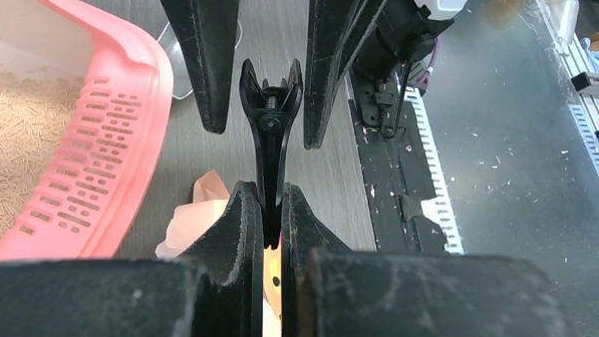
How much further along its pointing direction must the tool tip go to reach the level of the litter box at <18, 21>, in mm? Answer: 260
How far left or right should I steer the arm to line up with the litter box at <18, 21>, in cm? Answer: left by 25
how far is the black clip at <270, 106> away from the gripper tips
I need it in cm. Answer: 3
